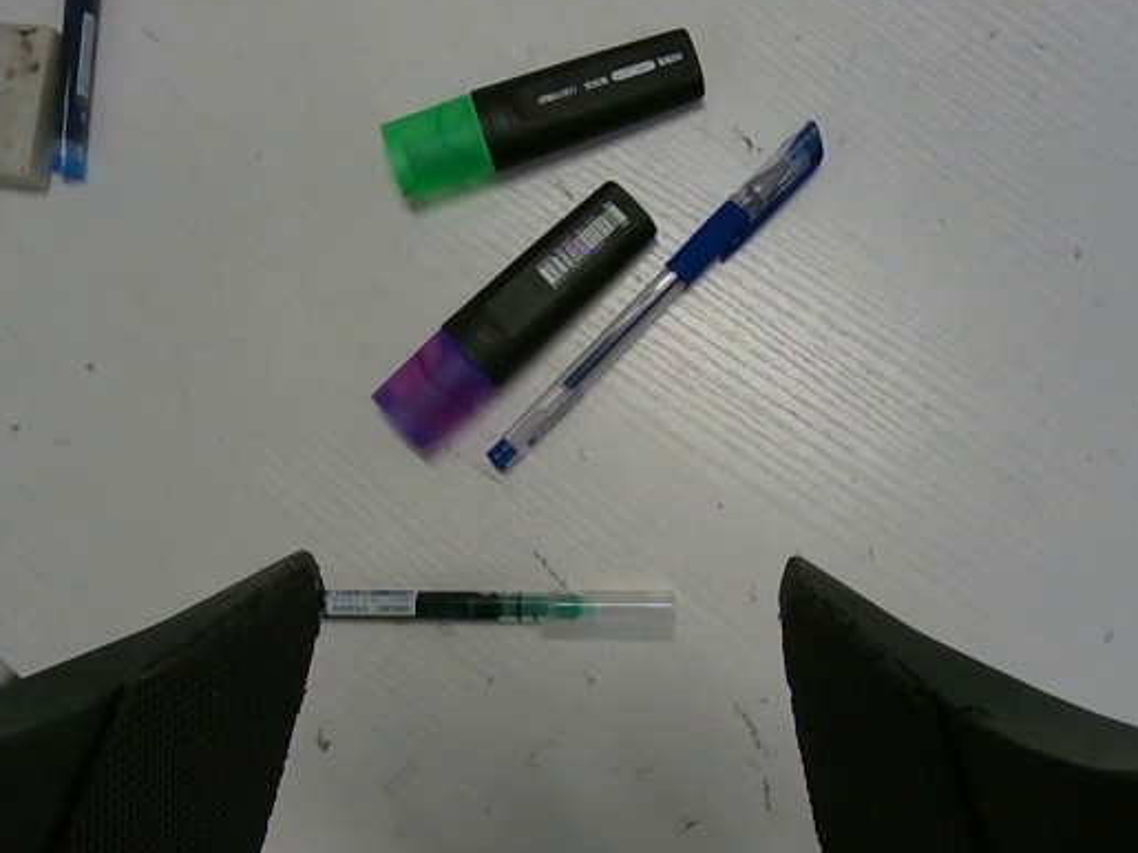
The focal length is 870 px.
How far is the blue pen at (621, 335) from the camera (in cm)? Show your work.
True size ≈ 14.7 cm
Edge pixels: (494, 463), (819, 138)
Size in the image = √((819 - 494)² + (463 - 138)²) = 460 px
Depth = focal length × true size / size in the image = 870 × 14.7 / 460 = 27.8 cm
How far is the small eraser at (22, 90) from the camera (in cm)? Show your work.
True size ≈ 5.6 cm
Edge pixels: (11, 183), (31, 26)
Size in the image = √((31 - 11)² + (183 - 26)²) = 158 px
Depth = focal length × true size / size in the image = 870 × 5.6 / 158 = 30.8 cm
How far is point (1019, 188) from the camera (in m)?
0.273
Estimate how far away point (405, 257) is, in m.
0.293
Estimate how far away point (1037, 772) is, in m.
0.066
